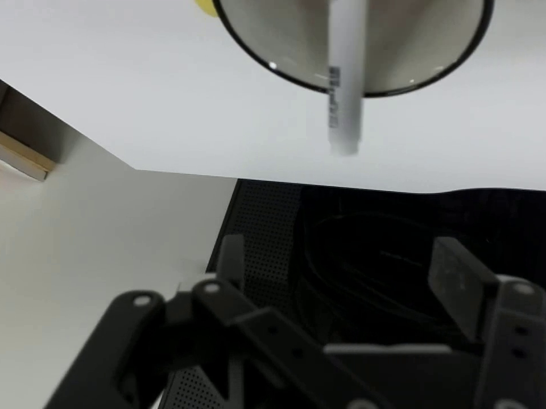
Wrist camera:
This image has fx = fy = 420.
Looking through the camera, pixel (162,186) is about 1.078 meters away.
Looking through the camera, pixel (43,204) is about 1.199 meters away.
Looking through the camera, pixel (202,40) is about 0.324 meters away.
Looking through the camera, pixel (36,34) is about 0.381 meters away.
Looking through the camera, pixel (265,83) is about 0.357 meters away.
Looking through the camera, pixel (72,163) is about 1.221 meters away.
